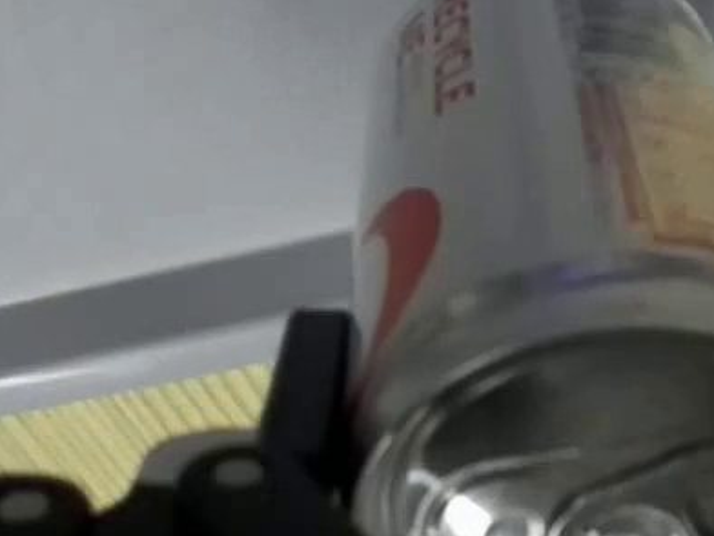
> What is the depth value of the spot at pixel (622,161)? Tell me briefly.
About 147 mm.
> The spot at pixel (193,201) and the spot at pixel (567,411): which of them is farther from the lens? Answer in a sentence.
The farther one is the spot at pixel (193,201).
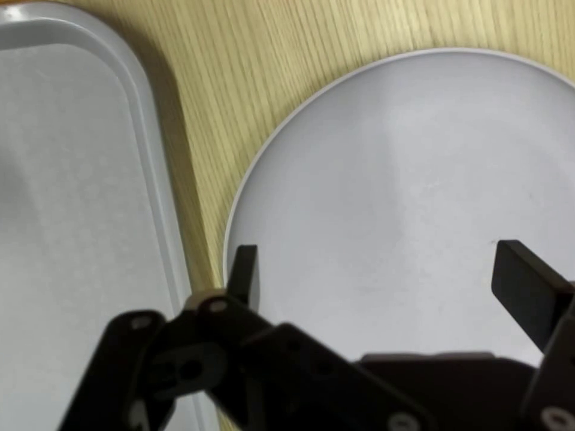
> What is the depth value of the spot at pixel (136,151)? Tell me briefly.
About 268 mm.
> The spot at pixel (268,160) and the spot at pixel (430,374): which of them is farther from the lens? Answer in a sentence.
The farther one is the spot at pixel (268,160).
